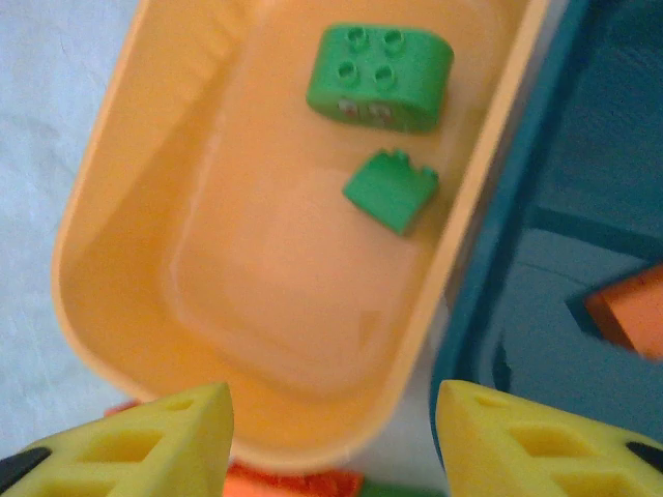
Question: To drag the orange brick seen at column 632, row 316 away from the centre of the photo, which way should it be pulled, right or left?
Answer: right

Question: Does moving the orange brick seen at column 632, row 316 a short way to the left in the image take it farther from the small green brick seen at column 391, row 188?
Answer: no

